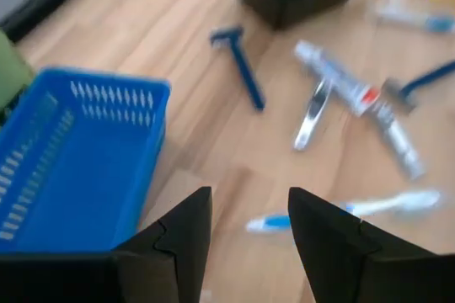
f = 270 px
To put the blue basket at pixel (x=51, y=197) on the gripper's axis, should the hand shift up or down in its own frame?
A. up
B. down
B
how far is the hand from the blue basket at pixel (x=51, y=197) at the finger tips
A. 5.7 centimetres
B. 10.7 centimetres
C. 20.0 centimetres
C
